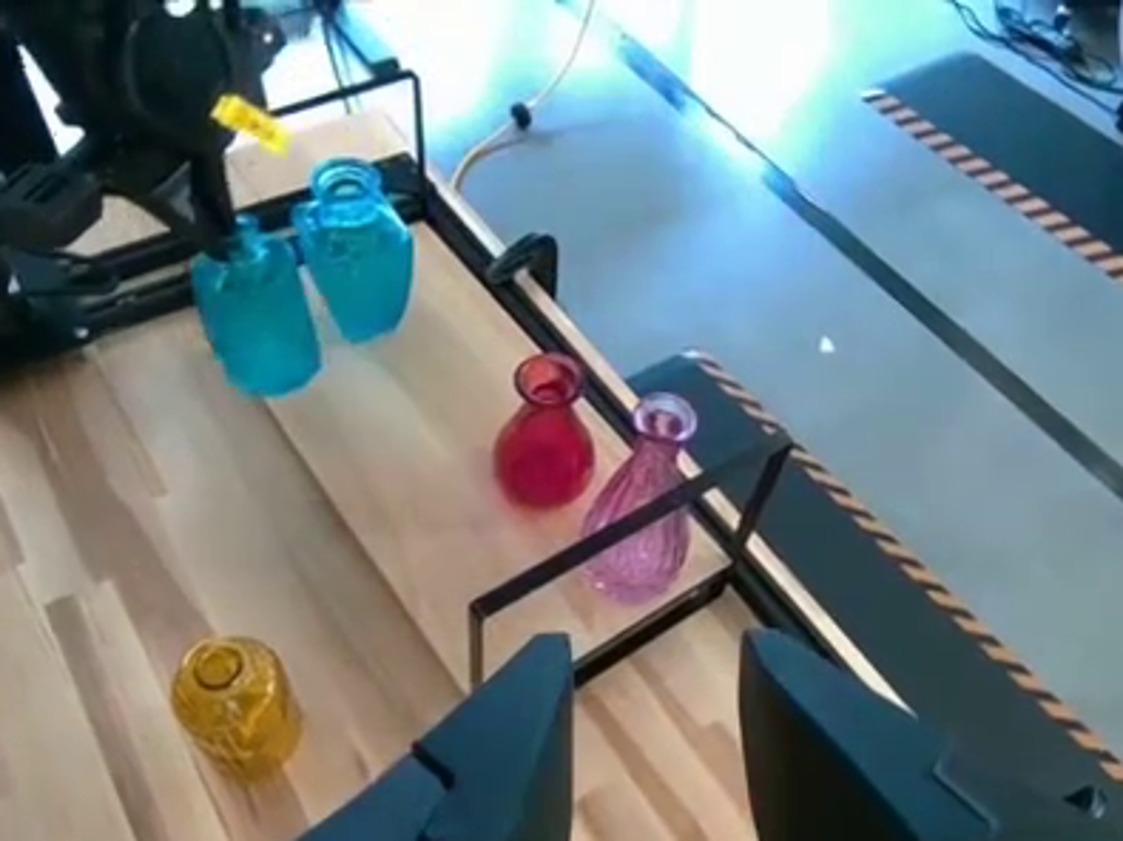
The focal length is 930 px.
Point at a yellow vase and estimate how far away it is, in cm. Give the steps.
Position in the image: (228, 694)
Edge pixels: (190, 729), (286, 681)
Size in pixels = sqrt((286 - 190)**2 + (729 - 681)**2) = 107 px
Physical size ~ 5.5 cm
Depth = focal length * physical size / size in pixels = 930 * 5.5 / 107 = 47.8 cm
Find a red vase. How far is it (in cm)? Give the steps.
Position in the image: (538, 453)
Edge pixels: (501, 431), (587, 431)
Size in pixels = 587 - 501 = 86 px
Physical size ~ 5.4 cm
Depth = focal length * physical size / size in pixels = 930 * 5.4 / 86 = 58.4 cm
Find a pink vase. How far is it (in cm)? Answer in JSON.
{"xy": [632, 569], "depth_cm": 57.1}
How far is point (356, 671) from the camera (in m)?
0.597
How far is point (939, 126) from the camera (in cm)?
252.2
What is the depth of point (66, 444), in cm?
67.9
